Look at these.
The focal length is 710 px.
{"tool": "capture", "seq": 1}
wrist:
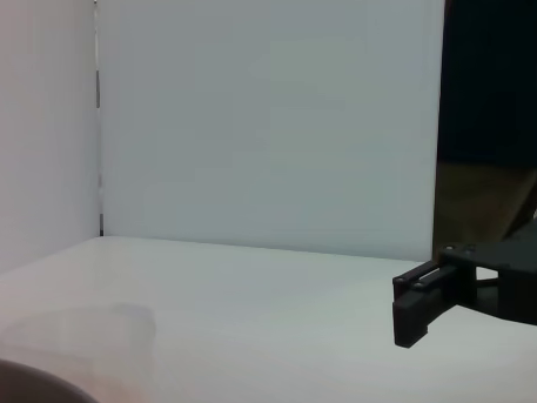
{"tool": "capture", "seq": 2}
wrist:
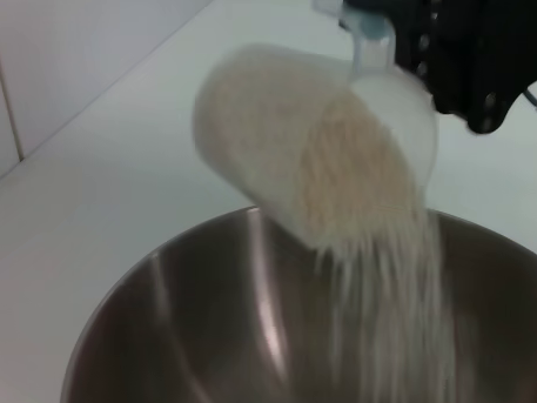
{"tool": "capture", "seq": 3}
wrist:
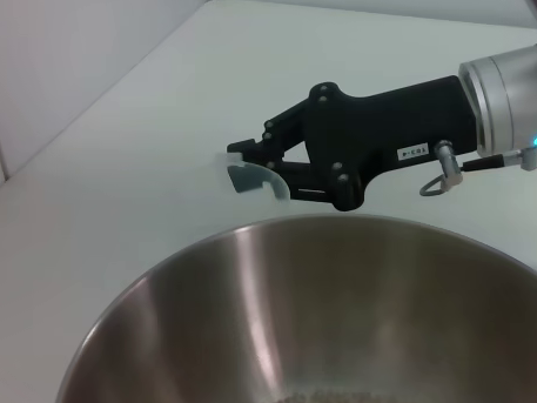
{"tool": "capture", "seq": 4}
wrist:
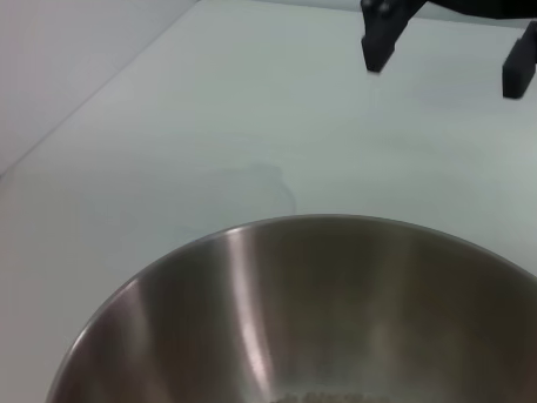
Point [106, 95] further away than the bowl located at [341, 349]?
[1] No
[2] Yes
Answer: [2]
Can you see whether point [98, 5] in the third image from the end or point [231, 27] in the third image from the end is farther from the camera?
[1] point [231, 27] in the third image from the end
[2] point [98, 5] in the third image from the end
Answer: [1]
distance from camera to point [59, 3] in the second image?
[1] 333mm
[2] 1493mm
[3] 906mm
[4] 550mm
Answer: [4]
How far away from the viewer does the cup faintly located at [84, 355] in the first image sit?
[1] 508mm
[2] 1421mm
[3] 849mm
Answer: [1]
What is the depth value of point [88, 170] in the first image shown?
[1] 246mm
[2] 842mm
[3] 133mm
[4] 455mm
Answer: [2]
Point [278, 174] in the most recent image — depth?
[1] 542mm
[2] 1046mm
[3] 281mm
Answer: [1]
